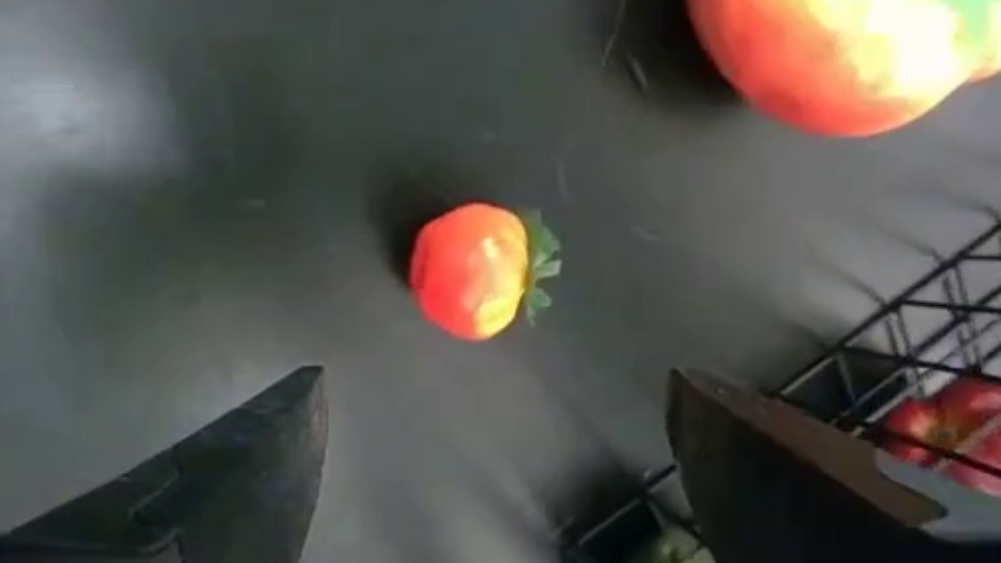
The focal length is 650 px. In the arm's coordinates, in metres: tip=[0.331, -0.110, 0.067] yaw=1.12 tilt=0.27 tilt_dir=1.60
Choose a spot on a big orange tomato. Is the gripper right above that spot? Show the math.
Big orange tomato: at (850, 26)
Going straight down, the gripper lands at: (446, 322)
Offset right in the image ≈ 0.082 m
Offset up in the image ≈ 0.067 m
Image right, in the arm's axes = (cos(yaw), sin(yaw)) = (cos(1.12), sin(1.12)) = (0.436, 0.900)
Image up, in the arm's axes = (-sin(yaw), cos(yaw)) = (-0.900, 0.436)
Move = offset right × image right + offset up × image up = 0.082 × (0.436, 0.900) + 0.067 × (-0.900, 0.436) = (-0.025, 0.103) m
Target = tip + move = (0.331, -0.110) + (-0.025, 0.103) = (0.306, -0.007) m
Distance to move = √((-0.025)² + 0.103²) = 0.106 m
Lined up (within 0.02 m)? 0.106 ≥ 0.02, so no
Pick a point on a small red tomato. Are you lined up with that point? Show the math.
Small red tomato: at (484, 249)
Going straight down, the gripper lands at: (446, 322)
Offset right in the image ≈ 0.008 m
Offset up in the image ≈ 0.018 m
Image right, in the arm's axes = (cos(yaw), sin(yaw)) = (cos(1.12), sin(1.12)) = (0.436, 0.900)
Image up, in the arm's axes = (-sin(yaw), cos(yaw)) = (-0.900, 0.436)
Move = offset right × image right + offset up × image up = 0.008 × (0.436, 0.900) + 0.018 × (-0.900, 0.436) = (-0.013, 0.015) m
Target = tip + move = (0.331, -0.110) + (-0.013, 0.015) = (0.318, -0.095) m
Distance to move = √((-0.013)² + 0.015²) = 0.01985 m
Lined up (within 0.02 m)? 0.01985 < 0.02, so yes
